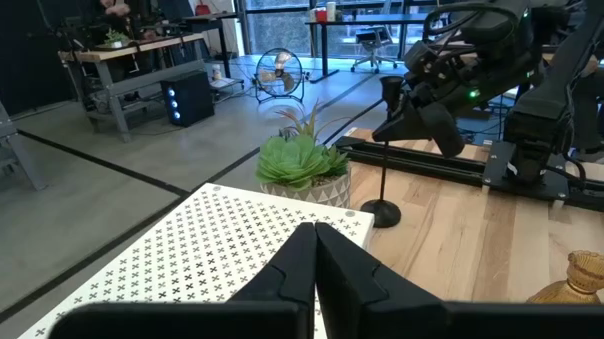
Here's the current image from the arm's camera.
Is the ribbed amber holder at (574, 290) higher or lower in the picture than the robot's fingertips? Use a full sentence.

In the picture, the ribbed amber holder at (574, 290) appears lower than the robot's fingertips.

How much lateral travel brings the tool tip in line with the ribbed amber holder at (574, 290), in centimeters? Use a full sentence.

For the fingers to line up with the ribbed amber holder at (574, 290), the hand should shift 29.5 cm to the right.

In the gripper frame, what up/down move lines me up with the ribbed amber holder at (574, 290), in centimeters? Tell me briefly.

Move 16.8 cm down.

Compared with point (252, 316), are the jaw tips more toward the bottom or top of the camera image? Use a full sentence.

The jaw tips are closer to the top edge than point (252, 316).

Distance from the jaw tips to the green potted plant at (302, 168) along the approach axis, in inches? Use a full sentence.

Along where the gripper points, the separation between its tips and the green potted plant at (302, 168) is 12.2 in.

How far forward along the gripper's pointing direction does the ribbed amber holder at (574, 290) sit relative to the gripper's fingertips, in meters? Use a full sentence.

The ribbed amber holder at (574, 290) lies ahead of the gripper tips, along the gripper axis, by 0.185 m.

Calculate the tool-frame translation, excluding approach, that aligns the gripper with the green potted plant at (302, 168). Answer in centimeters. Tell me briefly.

Shift 1.0 cm to the right and 7.2 cm down.

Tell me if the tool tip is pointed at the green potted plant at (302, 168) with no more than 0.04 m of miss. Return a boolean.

false

